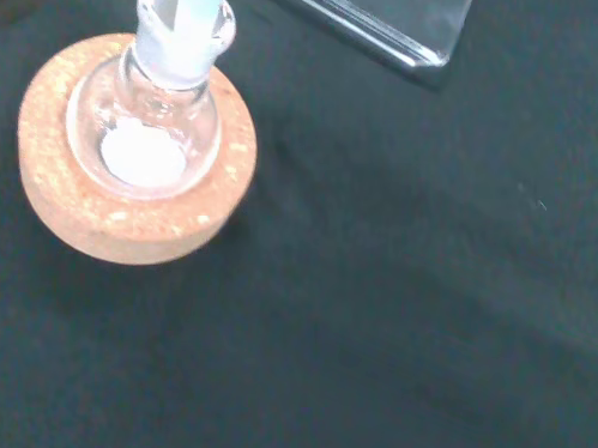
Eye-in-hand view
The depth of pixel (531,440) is 11.6 inches.
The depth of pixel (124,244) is 9.7 inches.
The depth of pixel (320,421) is 10.6 inches.
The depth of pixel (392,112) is 12.9 inches.
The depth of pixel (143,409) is 9.9 inches.
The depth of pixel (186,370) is 10.2 inches.
